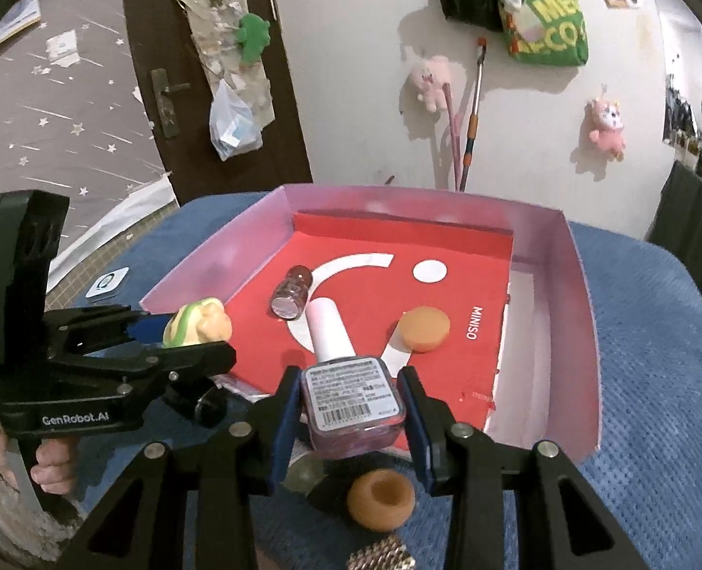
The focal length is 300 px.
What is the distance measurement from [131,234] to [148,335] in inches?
28.83

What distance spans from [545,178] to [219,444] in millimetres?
1397

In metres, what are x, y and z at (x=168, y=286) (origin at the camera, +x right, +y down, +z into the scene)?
(-0.161, -0.001, 0.227)

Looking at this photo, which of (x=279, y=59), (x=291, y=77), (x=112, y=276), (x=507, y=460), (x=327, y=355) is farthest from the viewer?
(x=291, y=77)

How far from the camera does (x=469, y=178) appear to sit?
3.898 ft

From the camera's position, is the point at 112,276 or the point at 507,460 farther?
the point at 112,276

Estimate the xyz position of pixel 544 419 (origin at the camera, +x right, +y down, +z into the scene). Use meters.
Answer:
(0.127, 0.086, 0.149)

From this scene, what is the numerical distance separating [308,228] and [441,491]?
0.33 meters

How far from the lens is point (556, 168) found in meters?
0.97

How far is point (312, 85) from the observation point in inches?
46.96

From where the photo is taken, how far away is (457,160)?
110.0 cm

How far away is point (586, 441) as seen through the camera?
8.4cm

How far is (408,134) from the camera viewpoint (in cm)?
120.0

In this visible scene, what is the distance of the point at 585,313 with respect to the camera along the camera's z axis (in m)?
0.13

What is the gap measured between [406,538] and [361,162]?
148.9 cm

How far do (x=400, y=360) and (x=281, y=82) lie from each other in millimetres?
1433

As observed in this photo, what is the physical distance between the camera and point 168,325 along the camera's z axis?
158 mm

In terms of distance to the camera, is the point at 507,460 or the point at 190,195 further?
the point at 190,195

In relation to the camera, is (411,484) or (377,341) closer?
(411,484)

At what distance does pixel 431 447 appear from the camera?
0.07 metres

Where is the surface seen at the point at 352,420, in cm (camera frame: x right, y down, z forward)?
(0.1, 4.4, 9.0)

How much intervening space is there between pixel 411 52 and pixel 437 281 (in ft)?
3.88

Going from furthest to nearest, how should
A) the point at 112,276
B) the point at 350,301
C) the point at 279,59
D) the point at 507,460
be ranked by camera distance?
the point at 279,59, the point at 112,276, the point at 350,301, the point at 507,460
